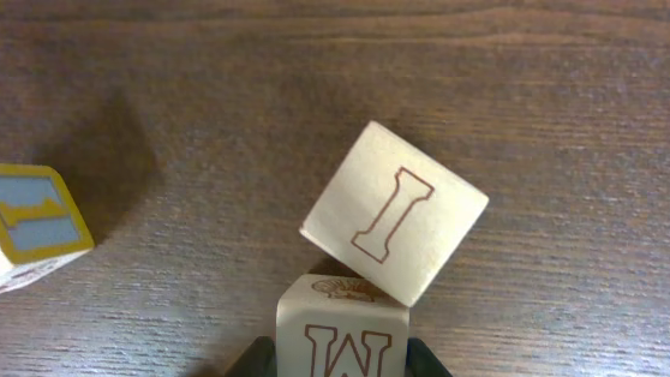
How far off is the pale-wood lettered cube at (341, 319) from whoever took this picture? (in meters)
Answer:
0.088 meters
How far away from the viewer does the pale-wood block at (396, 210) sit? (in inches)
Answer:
3.3 inches
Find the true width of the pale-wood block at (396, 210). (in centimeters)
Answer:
3.0 centimeters
